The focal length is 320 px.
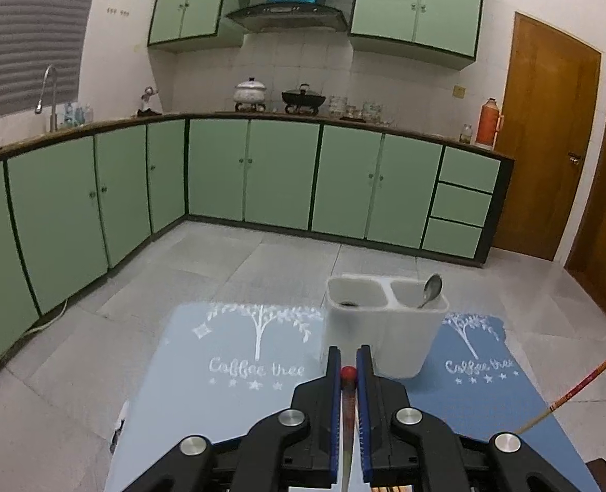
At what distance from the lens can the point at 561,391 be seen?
90.0cm

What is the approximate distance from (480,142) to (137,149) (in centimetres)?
204.8

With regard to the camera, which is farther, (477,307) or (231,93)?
(231,93)

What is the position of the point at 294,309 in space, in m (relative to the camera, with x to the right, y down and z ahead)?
(-0.014, 0.105, 0.522)

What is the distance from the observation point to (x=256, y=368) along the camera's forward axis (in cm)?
40.1

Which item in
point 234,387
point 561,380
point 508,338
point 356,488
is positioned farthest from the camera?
point 508,338

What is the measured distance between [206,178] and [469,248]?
5.989 ft

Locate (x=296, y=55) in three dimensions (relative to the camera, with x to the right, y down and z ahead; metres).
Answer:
(-0.097, -1.457, 2.128)

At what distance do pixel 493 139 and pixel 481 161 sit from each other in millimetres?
247

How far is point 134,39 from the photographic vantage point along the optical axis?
5.745ft

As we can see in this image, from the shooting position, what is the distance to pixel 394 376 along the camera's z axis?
1.297 ft

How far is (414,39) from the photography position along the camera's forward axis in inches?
60.47

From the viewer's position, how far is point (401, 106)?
6.898 feet

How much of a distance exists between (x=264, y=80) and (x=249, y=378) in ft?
7.858

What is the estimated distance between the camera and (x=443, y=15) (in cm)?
141.9

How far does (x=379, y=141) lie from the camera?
5.758 feet

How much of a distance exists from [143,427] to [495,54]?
2716mm

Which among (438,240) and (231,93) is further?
(231,93)

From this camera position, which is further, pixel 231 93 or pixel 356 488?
pixel 231 93

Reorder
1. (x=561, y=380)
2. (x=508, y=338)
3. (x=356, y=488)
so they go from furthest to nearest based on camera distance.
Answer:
(x=508, y=338), (x=561, y=380), (x=356, y=488)

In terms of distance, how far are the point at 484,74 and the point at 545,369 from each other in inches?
80.37

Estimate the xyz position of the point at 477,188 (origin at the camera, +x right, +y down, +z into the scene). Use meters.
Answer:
(1.043, -0.368, 1.703)

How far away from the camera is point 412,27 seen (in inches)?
59.19
